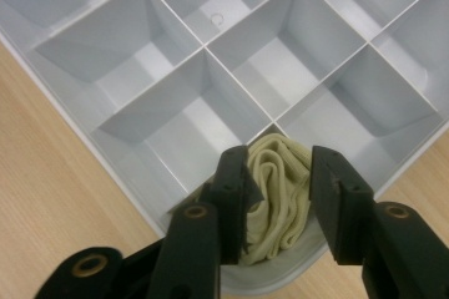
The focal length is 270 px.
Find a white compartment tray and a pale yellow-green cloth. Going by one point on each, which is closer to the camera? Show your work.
White compartment tray: at (172, 77), depth ≈ 16.4 cm
Pale yellow-green cloth: at (278, 163), depth ≈ 13.2 cm
Depths: 13.2 < 16.4
Closer to the camera: pale yellow-green cloth
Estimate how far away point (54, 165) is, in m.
0.199
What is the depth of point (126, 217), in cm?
19.5
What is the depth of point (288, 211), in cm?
13.9
